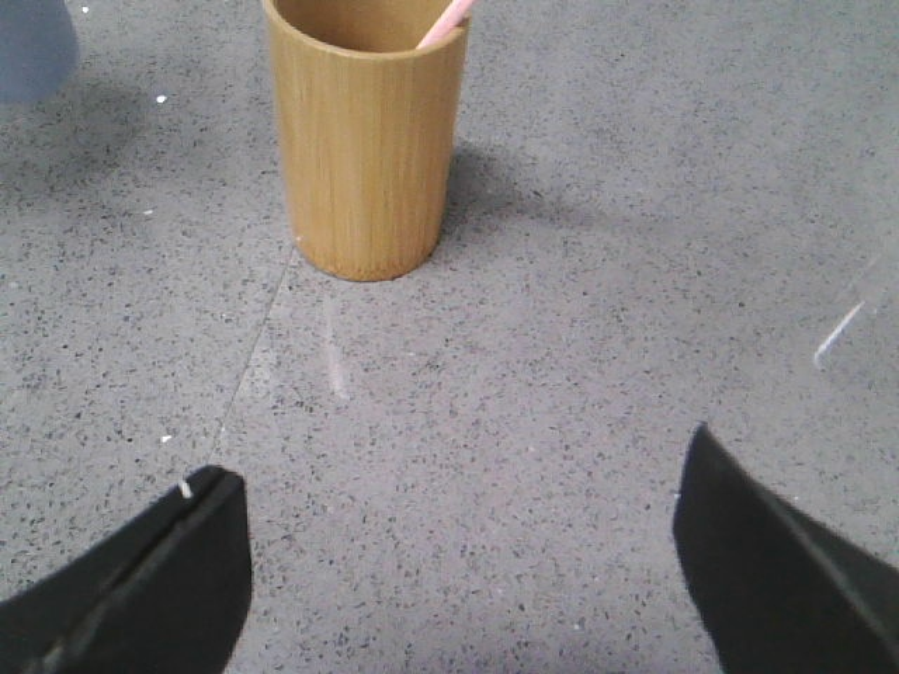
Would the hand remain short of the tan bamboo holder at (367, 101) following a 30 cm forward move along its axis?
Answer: nope
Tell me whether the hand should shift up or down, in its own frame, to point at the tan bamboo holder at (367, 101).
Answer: up
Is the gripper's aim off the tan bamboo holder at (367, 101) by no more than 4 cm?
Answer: nope
